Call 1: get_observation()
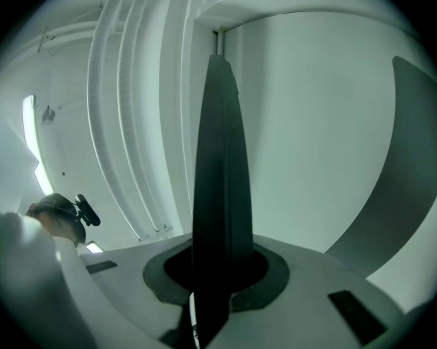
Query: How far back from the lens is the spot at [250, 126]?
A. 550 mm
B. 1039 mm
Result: A
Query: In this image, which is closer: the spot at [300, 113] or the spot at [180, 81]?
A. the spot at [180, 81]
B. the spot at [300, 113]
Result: B
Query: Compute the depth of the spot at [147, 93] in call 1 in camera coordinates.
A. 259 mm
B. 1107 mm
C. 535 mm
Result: C
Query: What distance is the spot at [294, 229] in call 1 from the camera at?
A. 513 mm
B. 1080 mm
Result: A
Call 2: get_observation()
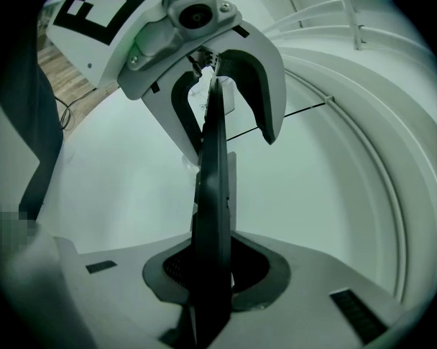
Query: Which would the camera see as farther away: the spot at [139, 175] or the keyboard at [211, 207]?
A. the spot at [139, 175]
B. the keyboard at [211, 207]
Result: A
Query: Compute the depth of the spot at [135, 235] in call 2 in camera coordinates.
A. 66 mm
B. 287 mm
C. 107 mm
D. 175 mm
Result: B
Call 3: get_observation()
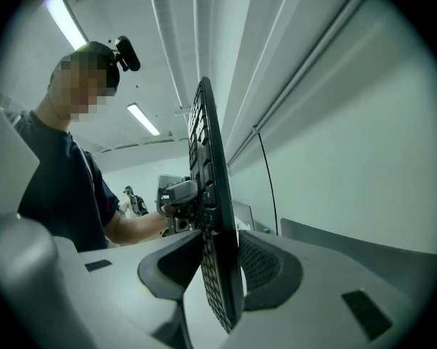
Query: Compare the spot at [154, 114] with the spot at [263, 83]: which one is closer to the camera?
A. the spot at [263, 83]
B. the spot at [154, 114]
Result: A
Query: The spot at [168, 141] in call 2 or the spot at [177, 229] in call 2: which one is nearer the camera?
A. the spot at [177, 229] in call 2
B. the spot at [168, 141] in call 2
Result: A
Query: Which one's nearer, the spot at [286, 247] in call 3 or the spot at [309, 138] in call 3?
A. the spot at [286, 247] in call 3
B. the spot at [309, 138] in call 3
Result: A
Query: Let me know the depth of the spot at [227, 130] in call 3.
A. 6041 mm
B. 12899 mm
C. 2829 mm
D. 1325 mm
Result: D
